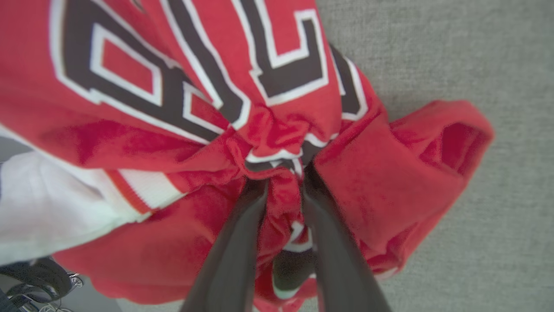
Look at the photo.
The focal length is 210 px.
far object pixel (415, 297) vs pixel (401, 57): Pixel (415, 297)
pixel (491, 69) depth from viewpoint: 6 cm
pixel (500, 268) depth estimate: 8 cm
